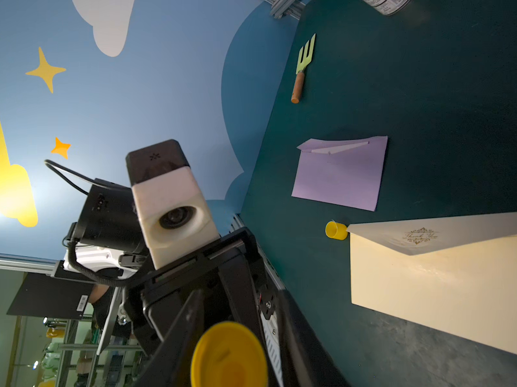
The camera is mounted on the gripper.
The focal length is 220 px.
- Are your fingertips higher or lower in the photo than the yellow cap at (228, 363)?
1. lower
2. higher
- 2.
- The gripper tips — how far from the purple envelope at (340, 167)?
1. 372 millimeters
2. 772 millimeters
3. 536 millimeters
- 1.
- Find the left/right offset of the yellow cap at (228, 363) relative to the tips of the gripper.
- Left 7 millimeters.
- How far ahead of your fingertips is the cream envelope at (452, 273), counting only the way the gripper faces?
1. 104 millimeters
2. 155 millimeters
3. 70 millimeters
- 1.
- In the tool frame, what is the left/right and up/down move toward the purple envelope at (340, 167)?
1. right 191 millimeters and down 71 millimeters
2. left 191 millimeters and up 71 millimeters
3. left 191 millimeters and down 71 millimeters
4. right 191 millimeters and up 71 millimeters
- 1.
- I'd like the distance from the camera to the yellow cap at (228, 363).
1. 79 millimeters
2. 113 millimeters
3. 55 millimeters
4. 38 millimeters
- 1.
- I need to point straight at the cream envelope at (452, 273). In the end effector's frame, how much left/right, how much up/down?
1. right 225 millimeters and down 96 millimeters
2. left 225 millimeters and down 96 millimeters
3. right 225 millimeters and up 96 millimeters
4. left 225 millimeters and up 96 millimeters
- 1.
